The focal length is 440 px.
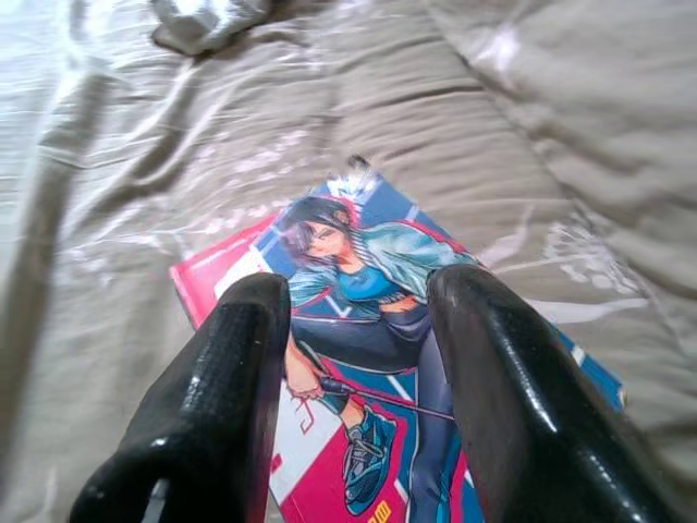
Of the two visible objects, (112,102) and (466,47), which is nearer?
(466,47)

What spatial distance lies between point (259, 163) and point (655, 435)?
0.931ft

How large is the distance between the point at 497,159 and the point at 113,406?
0.880 feet

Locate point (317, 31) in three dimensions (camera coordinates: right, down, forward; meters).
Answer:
(-0.027, -0.219, 0.418)

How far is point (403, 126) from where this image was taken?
32.2 cm

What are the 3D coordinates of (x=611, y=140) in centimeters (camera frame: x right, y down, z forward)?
(12.6, -5.5, 20.3)

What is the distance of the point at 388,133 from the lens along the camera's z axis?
322mm

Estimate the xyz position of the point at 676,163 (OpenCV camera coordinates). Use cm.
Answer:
(13.7, -3.8, 17.7)

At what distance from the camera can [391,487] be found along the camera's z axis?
155 mm

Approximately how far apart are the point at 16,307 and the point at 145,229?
0.088 meters

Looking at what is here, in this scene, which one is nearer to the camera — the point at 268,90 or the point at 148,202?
the point at 148,202

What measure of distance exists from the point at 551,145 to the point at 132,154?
1.016ft

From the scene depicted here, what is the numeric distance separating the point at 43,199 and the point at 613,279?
0.387m

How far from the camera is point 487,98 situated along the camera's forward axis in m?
0.317

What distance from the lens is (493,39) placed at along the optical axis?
0.924 feet

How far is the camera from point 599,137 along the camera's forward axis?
0.209 m

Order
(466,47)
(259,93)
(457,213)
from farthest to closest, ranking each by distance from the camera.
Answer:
(259,93) → (466,47) → (457,213)

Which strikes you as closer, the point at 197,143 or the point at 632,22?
the point at 632,22

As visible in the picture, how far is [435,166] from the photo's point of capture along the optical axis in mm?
291

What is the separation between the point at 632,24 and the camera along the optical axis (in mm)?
204

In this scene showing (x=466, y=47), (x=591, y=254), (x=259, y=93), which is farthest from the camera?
(x=259, y=93)

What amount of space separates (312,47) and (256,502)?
414 millimetres

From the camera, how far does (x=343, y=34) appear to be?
1.335ft
